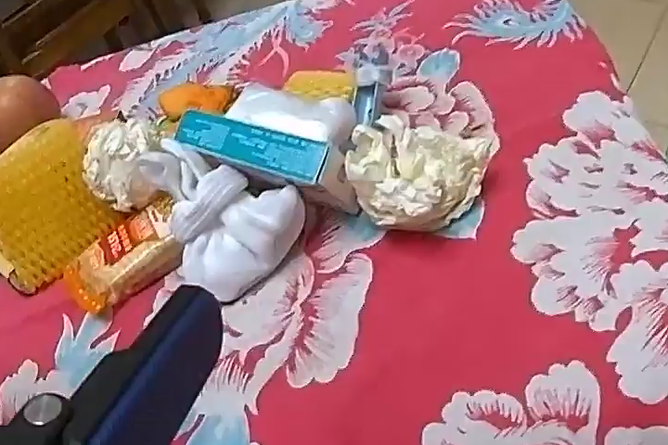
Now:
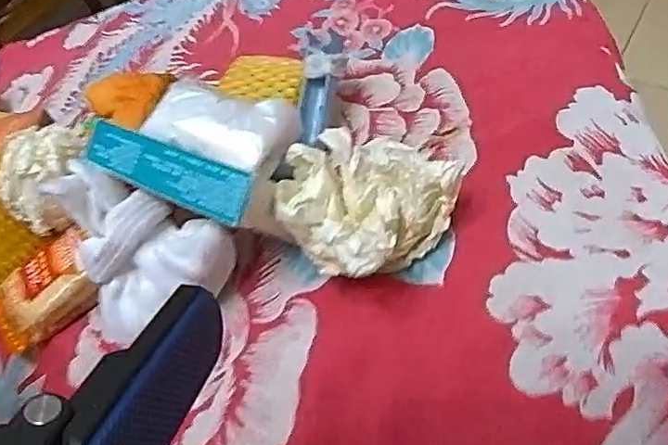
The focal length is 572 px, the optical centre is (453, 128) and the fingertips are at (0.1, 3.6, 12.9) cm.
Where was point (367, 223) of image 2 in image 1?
[418, 182]
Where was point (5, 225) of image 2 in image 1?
[84, 205]
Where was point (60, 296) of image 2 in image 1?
[140, 260]
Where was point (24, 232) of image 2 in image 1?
[103, 211]
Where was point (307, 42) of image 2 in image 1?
[357, 57]
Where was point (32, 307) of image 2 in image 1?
[113, 270]
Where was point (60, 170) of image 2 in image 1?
[150, 150]
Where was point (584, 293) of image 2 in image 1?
[589, 240]
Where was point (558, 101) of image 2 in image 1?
[564, 103]
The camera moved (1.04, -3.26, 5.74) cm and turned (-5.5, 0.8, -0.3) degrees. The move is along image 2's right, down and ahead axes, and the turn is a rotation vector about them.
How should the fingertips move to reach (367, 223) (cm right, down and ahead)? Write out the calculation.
Same point in image 1: (418, 182)
Lens distortion: small
Without the rotation = (418, 182) rotated by (5.5, -0.8, 0.3) degrees = (410, 127)
Parallax in y = 127 - 223 = -96 px
Pixels from centre = 127 - 128 = -1 px
Depth = (focal length * move down - pixels from centre * move ahead) / parallax = (572 * (-3.26) - (-1) * 5.74) / (-96) = (-1864.72 - (-5.74)) / (-96) = -1858.98 / (-96) = 19.4 cm
Right of the camera = (x - centre x) * depth / focal length = (367 - 453) * 19.4 / 572 = -2.9 cm
Down from the camera = (y - centre y) * depth / focal length = (223 - 128) * 19.4 / 572 = 3.2 cm
Offset = (right, down, depth) - fingertips = (-2.9, 3.2, 19.4) - (0.1, 3.6, 12.9) = (-3.0, -0.4, 6.5) cm
Between the fingers? no
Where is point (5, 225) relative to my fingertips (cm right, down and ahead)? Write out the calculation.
Same point in image 1: (84, 205)
Lens distortion: too large to triangulate
Depth ≈ 22.1 cm
Right of the camera ≈ -22.7 cm
Down from the camera ≈ 4.9 cm
Offset = (right, down, depth) - fingertips = (-22.7, 4.9, 22.1) - (0.1, 3.6, 12.9) = (-22.8, 1.3, 9.2) cm
Between the fingers? no
